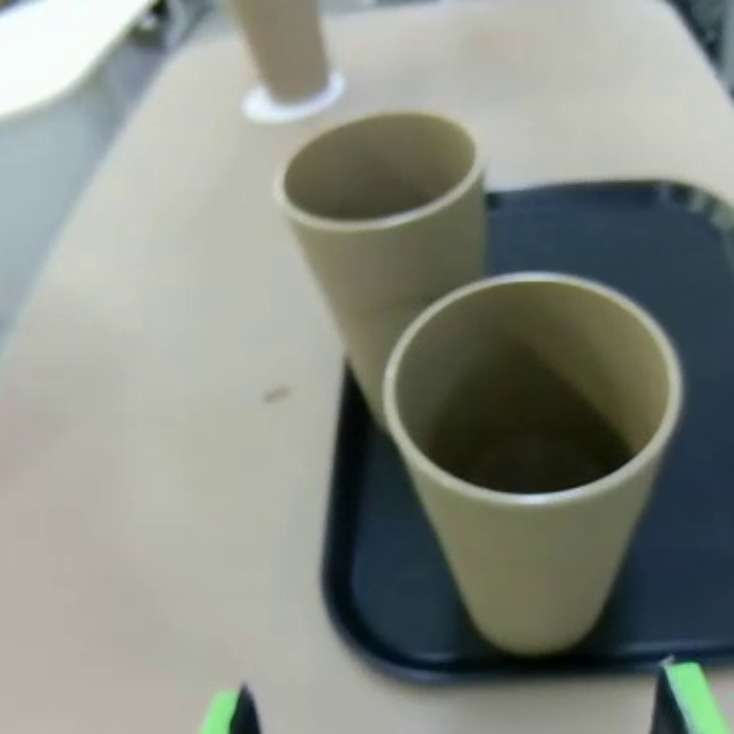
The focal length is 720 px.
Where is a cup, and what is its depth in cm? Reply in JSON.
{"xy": [536, 385], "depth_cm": 26.8}
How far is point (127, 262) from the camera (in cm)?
53.4
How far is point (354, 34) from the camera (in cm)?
71.1
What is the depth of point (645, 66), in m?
0.582
